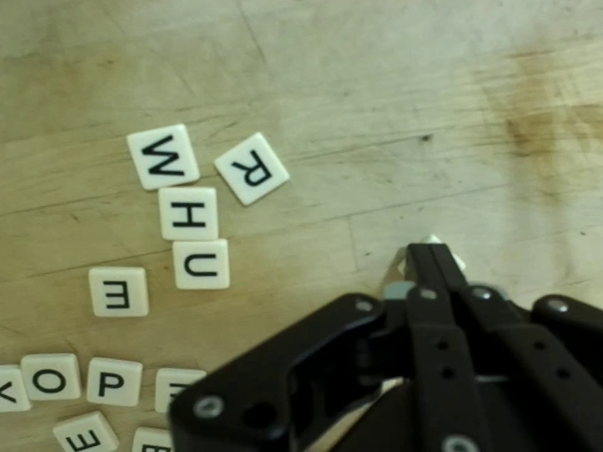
### What's the distance to the white tile at column 253, row 171 from the camera position?
roughly 154 millimeters

### Give me the width of the white tile at column 253, row 171, please.
roughly 19 millimeters

